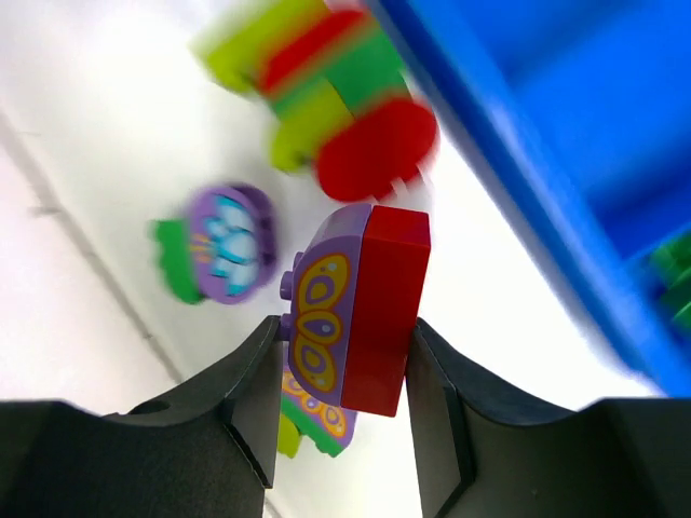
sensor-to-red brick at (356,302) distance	12.4cm.
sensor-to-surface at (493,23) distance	20.6cm.
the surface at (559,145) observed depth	21.3cm.
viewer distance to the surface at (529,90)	21.0cm.
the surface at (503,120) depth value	14.1cm.
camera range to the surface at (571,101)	20.8cm.
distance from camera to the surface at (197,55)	23.3cm.
